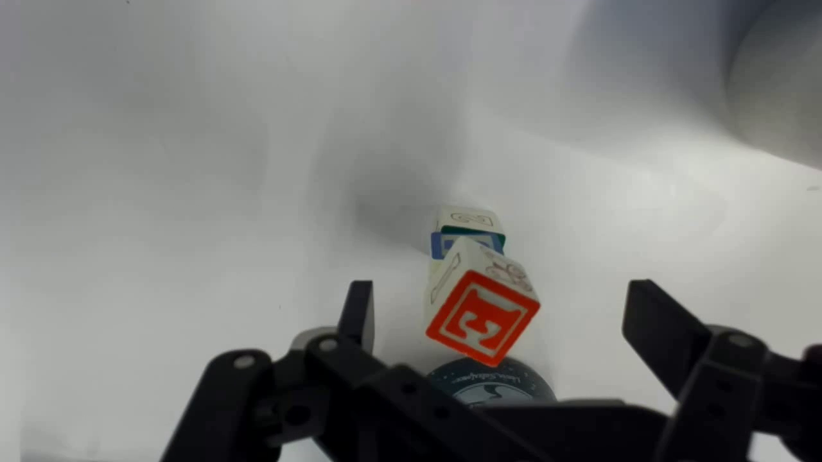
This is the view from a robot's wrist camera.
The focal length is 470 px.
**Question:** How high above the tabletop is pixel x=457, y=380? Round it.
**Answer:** Approximately 2 centimetres

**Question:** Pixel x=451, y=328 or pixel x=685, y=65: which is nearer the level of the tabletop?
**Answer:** Pixel x=685, y=65

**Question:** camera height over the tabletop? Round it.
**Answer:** Approximately 23 centimetres

